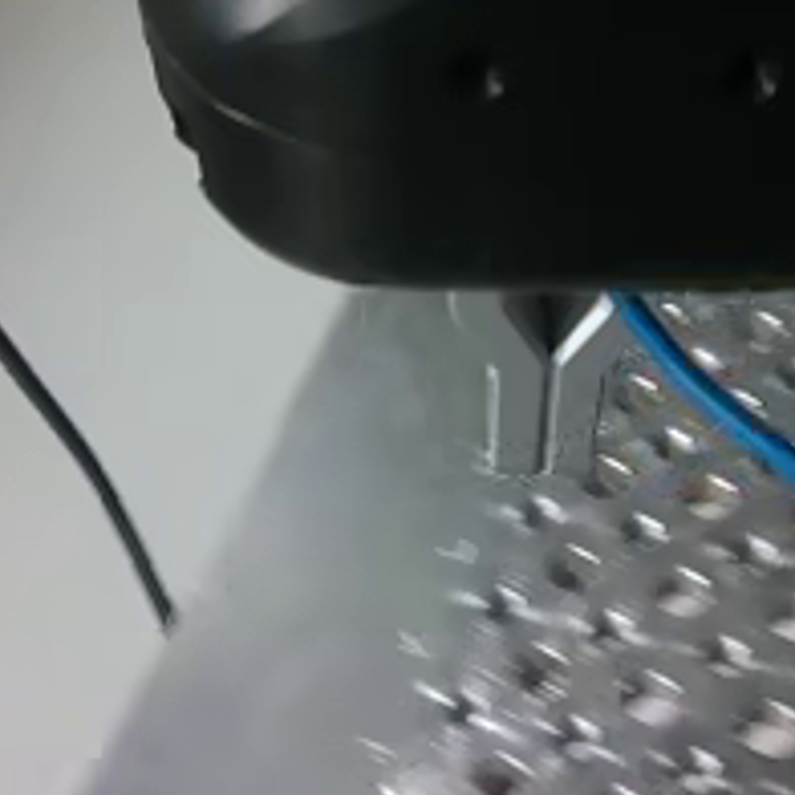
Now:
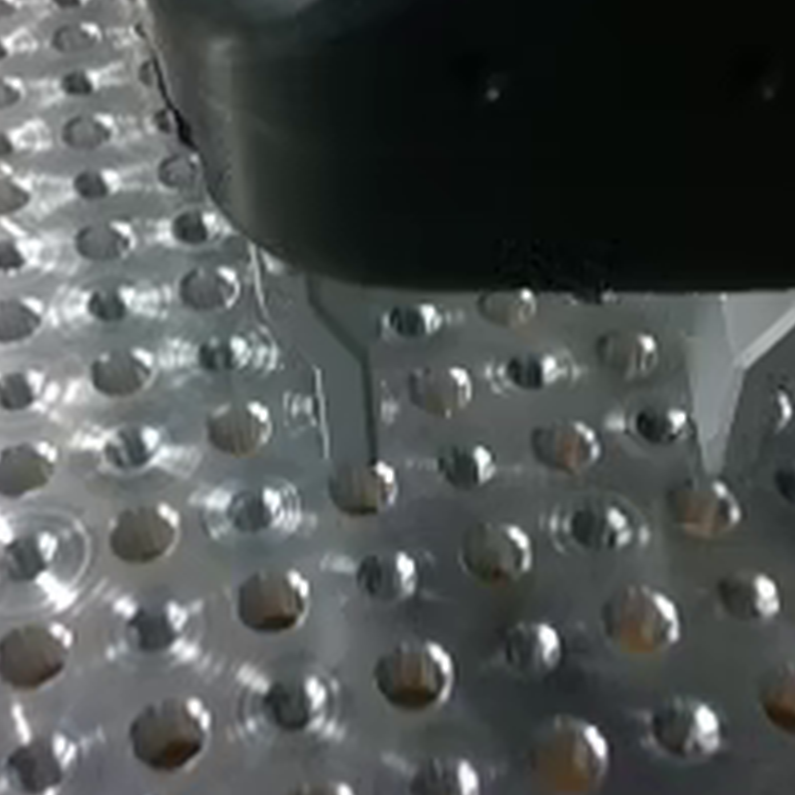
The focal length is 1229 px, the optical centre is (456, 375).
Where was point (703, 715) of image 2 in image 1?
out of view
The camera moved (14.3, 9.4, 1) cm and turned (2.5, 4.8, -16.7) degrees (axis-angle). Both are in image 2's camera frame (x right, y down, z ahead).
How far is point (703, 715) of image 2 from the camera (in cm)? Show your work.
In image 1: out of view, so can't triangulate
Depth by eye ~ 14.3 cm
